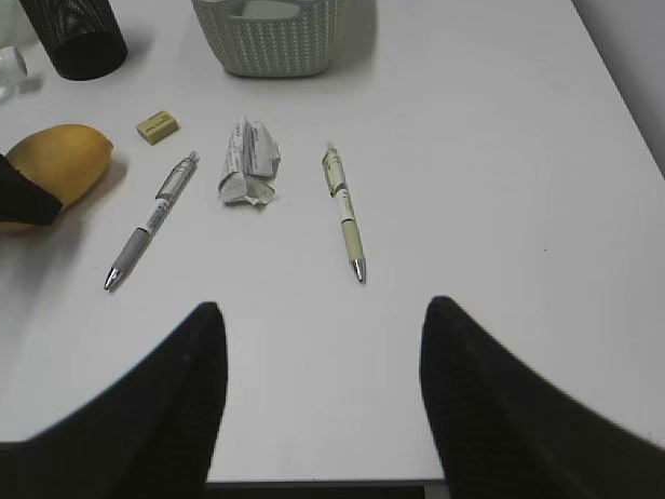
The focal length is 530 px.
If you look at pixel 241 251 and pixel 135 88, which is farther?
pixel 135 88

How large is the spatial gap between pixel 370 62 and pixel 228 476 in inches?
16.18

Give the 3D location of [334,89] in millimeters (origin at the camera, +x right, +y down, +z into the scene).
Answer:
(2, -160, 522)

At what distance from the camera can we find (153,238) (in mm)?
424

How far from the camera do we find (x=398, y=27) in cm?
57.8

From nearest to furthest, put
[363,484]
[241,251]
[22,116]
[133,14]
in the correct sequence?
[363,484]
[241,251]
[22,116]
[133,14]

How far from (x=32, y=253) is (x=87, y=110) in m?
0.169

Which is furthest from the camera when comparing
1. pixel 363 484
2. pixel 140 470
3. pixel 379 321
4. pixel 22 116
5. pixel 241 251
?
pixel 22 116

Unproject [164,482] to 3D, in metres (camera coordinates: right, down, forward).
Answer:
(-0.025, 0.034, 0.081)

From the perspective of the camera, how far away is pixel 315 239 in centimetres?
41.7

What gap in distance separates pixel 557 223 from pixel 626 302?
77 mm

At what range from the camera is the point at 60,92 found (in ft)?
1.757

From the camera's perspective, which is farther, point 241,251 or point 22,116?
point 22,116

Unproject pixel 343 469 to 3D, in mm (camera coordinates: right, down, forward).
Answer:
(7, 130, 321)

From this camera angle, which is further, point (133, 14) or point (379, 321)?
point (133, 14)

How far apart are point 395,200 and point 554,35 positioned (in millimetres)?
287

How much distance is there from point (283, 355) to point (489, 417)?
11.45 inches

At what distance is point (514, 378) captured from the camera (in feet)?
0.283

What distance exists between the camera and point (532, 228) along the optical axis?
0.416 metres

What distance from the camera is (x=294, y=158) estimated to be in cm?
47.0

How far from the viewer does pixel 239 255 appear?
41.1 centimetres

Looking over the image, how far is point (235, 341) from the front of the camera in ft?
1.213

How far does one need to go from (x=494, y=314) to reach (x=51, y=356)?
1.011 feet
